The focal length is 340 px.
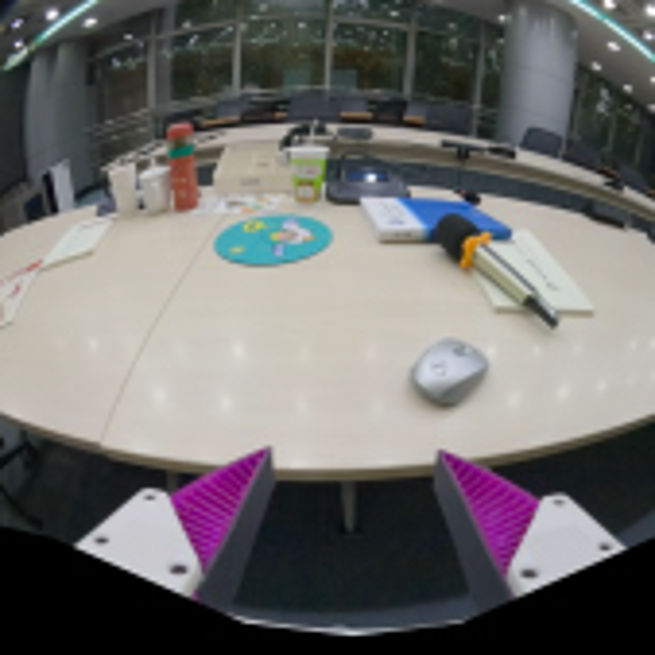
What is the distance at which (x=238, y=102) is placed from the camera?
360.4 cm

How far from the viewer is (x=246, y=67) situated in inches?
149.68

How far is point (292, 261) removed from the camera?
1.788ft

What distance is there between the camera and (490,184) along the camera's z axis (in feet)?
7.286

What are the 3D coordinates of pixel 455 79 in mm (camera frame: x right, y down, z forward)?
(2030, -4156, 4197)

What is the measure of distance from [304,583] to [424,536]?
385 mm

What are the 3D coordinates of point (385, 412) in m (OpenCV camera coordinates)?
(0.055, 0.082, 0.318)

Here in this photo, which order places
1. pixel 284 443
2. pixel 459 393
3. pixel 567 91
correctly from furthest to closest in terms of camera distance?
1. pixel 567 91
2. pixel 459 393
3. pixel 284 443

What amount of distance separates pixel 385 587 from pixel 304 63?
5657mm

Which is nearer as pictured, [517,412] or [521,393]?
[517,412]

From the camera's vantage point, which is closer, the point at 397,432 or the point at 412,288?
the point at 397,432

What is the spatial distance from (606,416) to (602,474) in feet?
3.658

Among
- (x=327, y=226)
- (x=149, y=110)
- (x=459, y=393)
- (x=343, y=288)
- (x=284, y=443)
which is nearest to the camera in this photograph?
(x=284, y=443)

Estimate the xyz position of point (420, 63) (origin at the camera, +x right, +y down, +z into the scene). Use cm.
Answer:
(139.0, -425.1, 404.1)

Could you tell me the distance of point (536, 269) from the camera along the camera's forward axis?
535mm

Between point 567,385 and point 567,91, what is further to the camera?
point 567,91

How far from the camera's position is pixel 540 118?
2.815 metres

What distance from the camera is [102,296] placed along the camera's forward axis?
0.473 m

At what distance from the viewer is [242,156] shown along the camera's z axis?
33.59 inches

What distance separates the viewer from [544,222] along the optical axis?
788 millimetres

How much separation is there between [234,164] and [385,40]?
5.085 meters

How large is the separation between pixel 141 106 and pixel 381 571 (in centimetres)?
590.5

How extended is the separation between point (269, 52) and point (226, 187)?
4725 mm
